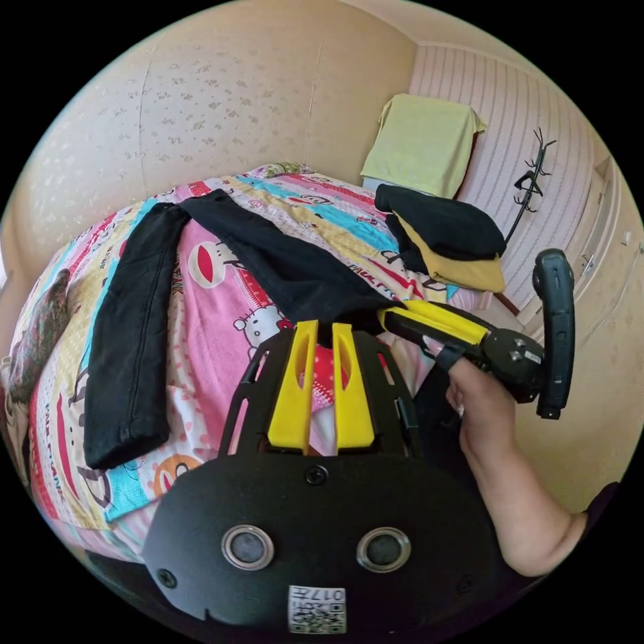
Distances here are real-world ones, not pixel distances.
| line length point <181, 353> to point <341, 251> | 43.6 cm |
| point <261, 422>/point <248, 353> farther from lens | point <248, 353> |
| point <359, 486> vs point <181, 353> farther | point <181, 353> |
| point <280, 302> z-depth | 29.1 cm |
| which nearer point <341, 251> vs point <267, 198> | point <341, 251> |
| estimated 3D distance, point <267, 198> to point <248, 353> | 86.7 cm |
